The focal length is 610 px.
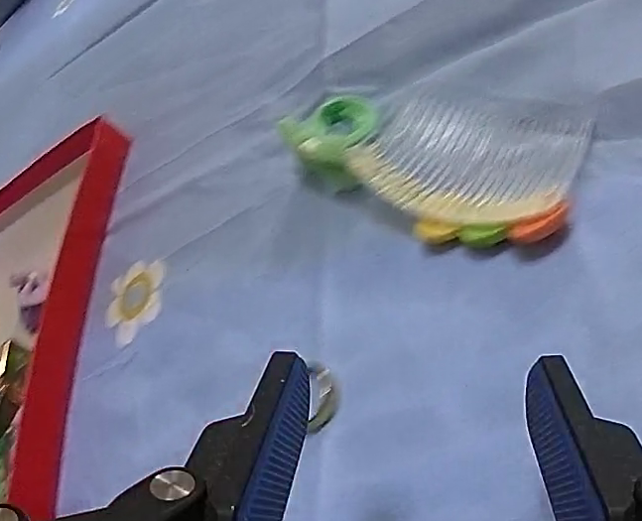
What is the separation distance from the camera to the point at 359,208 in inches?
9.19

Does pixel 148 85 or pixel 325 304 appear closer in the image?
pixel 325 304

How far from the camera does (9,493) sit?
0.242m

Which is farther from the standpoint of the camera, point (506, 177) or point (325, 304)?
point (325, 304)

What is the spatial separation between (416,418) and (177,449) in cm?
10.5

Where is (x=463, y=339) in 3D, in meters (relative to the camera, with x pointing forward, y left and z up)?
(0.179, -0.043, -0.024)

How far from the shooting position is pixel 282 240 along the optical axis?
25.1cm

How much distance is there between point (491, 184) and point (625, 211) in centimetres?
4.8

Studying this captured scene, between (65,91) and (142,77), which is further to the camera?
(65,91)

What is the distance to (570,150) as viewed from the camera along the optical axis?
18.6cm

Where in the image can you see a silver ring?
(325,396)

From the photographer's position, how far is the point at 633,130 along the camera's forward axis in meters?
0.174

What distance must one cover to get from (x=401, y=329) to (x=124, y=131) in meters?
0.282

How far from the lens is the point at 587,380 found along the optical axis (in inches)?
5.89

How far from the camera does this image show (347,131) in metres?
0.243

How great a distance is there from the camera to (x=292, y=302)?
232 millimetres

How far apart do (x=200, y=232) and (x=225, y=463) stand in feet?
0.685

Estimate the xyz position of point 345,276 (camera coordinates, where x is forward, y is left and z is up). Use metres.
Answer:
(0.221, -0.009, -0.006)

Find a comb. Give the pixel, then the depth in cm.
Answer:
(447, 165), 21.3 cm
